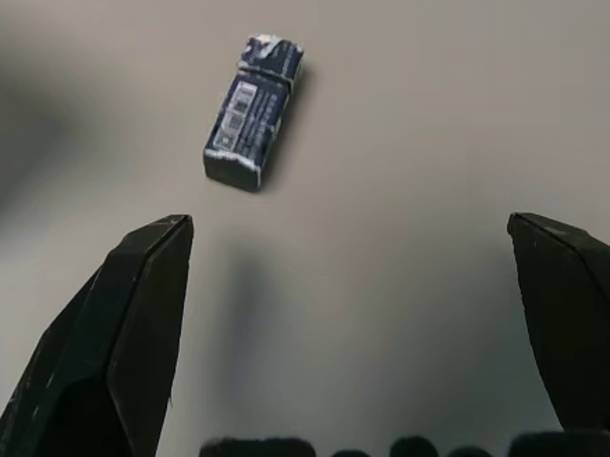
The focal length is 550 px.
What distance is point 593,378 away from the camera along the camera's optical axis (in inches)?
3.48

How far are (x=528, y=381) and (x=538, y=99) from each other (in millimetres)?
87

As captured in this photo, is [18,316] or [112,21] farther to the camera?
[112,21]

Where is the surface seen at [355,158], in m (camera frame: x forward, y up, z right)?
(0.163, 0.021, 0.015)

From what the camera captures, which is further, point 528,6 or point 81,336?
point 528,6

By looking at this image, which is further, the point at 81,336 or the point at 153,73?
the point at 153,73

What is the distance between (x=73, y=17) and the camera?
17.4 cm

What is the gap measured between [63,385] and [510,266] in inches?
4.91

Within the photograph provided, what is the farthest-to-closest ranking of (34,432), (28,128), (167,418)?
(28,128) → (167,418) → (34,432)

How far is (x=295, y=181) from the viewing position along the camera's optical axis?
0.160m

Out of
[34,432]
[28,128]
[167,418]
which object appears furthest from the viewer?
[28,128]

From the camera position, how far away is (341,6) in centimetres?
17.9

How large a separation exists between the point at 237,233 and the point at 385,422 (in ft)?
0.208

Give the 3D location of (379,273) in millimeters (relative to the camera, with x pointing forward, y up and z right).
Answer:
(152, -12, 20)

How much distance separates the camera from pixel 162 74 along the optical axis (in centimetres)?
17.0

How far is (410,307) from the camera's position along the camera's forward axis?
150 mm

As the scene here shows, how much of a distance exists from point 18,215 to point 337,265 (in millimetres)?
90

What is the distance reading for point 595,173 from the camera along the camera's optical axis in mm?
168

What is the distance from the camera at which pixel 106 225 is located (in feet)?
0.506

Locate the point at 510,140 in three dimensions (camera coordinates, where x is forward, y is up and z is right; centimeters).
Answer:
(16.8, 2.7, 6.3)

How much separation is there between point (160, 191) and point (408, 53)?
0.293ft

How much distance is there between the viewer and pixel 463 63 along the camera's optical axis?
6.85 inches

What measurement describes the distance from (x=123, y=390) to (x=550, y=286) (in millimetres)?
78
